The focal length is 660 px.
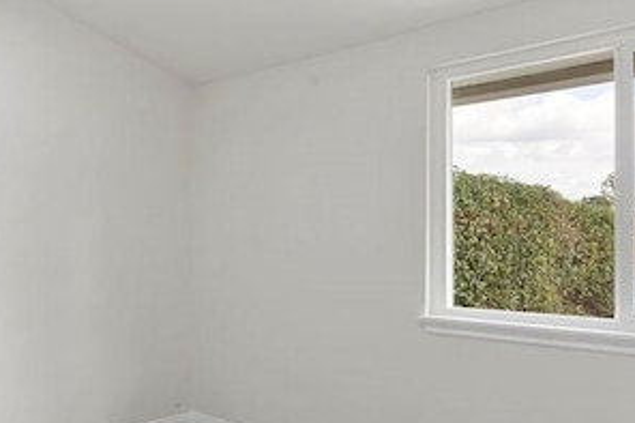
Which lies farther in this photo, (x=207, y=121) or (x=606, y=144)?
(x=207, y=121)

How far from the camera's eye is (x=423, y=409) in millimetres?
3265

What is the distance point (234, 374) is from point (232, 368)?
0.04m

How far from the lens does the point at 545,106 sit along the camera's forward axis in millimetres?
3240

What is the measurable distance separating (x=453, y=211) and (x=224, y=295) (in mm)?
1512

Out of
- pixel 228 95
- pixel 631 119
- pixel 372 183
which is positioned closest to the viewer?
pixel 631 119

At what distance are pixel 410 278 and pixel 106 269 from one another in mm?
1736

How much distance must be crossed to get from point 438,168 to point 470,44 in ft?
1.88

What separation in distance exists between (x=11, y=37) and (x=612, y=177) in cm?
291

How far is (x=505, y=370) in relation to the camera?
10.0ft

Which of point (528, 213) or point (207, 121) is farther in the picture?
point (207, 121)

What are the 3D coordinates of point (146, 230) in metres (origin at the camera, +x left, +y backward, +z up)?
(1.07, -4.02, -0.12)

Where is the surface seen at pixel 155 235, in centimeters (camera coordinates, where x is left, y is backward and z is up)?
(103, -408, -15)

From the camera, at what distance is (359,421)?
347 centimetres

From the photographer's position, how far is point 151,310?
4.03m

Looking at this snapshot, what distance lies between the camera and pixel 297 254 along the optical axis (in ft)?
12.4

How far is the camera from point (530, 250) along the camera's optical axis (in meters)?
3.21

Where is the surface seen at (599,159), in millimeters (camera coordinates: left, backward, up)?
(-1123, -3046, 200)

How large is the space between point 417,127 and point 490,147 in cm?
34

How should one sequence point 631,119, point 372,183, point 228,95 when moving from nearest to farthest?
point 631,119
point 372,183
point 228,95

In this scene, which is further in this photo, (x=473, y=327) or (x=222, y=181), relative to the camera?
(x=222, y=181)

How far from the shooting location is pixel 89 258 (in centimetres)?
366

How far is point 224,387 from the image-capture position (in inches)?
161
